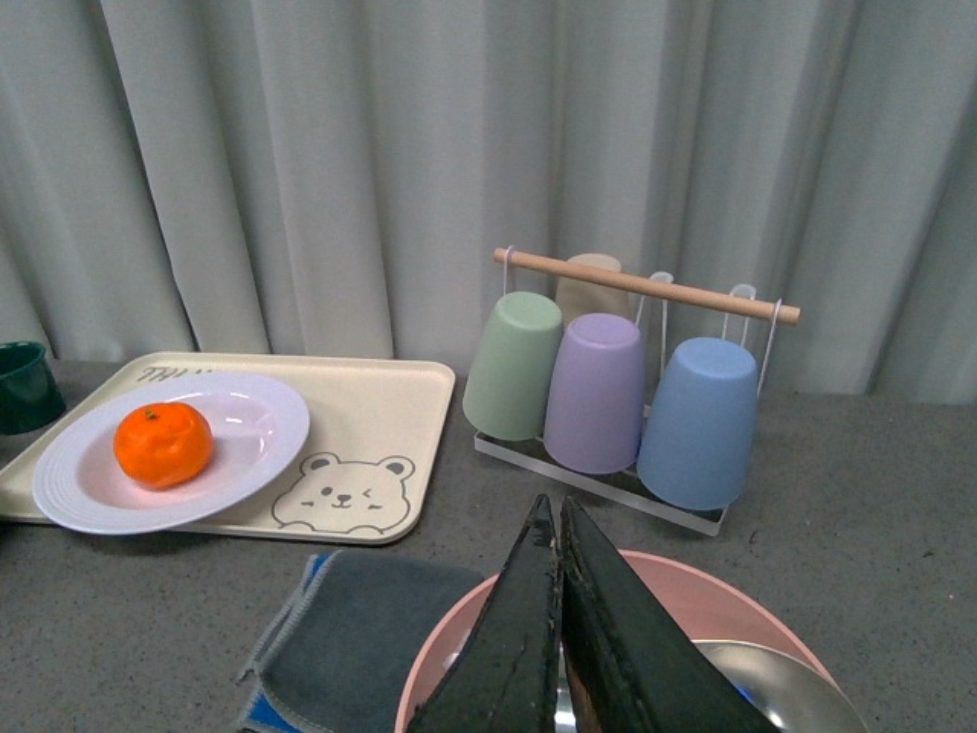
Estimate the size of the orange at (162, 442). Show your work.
Real size ≈ 7.2 cm
Opposite edges: (144, 405), (182, 481)
Apparent size = sqrt((182 - 144)^2 + (481 - 405)^2) = 85 px
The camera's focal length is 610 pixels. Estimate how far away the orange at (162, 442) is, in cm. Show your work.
Depth = focal length * real size / apparent size = 610 * 7.2 / 85 = 51.7 cm
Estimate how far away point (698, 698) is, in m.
0.061
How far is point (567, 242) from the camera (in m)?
0.639
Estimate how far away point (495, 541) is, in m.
0.480
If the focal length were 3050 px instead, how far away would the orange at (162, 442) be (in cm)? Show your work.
Depth = focal length * real size / apparent size = 3050 * 7.2 / 85 = 258.4 cm
